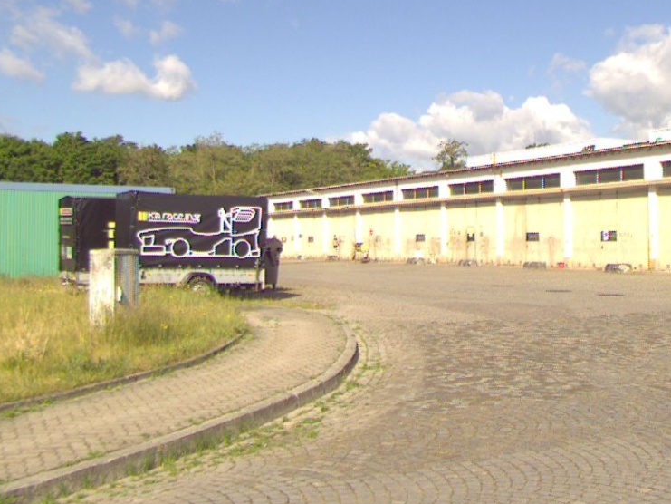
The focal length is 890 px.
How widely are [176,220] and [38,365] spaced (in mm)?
11167

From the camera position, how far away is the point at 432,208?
5740cm

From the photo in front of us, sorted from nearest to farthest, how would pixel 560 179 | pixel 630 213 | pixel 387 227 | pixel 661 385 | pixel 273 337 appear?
pixel 661 385 < pixel 273 337 < pixel 630 213 < pixel 560 179 < pixel 387 227

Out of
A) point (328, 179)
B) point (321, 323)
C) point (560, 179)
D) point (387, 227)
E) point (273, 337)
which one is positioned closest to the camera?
point (273, 337)

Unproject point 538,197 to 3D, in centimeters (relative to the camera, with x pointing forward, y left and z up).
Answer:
(4764, -1101, 287)

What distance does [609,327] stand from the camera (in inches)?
543

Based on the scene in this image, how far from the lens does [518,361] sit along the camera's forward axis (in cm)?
1072

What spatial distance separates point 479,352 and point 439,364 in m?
1.12

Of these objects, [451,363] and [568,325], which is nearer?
[451,363]

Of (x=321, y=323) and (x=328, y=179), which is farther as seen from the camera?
(x=328, y=179)

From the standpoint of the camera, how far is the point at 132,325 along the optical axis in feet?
34.1

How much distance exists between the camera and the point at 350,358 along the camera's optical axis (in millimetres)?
11590

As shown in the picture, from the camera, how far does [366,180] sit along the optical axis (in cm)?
6530

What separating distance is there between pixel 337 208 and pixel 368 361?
194 ft

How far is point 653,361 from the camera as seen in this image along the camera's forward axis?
33.5ft

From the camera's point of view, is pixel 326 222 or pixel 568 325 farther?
pixel 326 222

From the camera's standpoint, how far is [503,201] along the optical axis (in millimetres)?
50410

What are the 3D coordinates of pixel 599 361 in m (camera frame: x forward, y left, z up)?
(10.61, -3.19, -1.26)

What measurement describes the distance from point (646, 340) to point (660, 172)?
29260 mm

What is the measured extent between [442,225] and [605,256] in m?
17.7

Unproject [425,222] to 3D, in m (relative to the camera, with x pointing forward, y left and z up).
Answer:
(58.14, -5.91, 1.89)

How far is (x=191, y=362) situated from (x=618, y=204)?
117ft

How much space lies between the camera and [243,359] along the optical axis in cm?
1021
